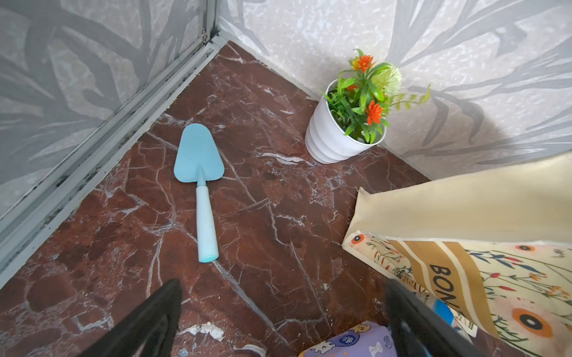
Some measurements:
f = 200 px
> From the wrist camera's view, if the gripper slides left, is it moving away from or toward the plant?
Away from
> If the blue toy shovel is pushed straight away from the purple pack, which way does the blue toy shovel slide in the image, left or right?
Left
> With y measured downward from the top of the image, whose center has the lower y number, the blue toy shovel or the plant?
The plant
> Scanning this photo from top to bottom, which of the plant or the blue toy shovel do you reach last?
The blue toy shovel
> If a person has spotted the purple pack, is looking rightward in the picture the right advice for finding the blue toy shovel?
No
